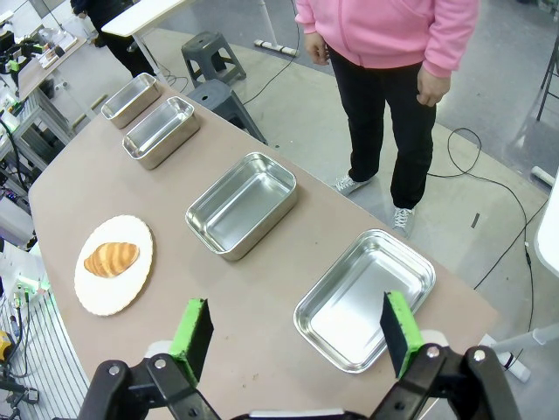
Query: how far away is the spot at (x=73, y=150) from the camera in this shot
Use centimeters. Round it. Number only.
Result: 87
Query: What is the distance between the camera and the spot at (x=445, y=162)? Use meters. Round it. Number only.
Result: 1.50
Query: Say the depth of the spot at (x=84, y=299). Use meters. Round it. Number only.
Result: 0.56
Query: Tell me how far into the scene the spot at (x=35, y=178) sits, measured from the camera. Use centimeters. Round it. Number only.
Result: 211
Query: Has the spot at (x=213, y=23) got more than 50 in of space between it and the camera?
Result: Yes
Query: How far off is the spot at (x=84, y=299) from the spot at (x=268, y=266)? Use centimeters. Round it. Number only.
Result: 40
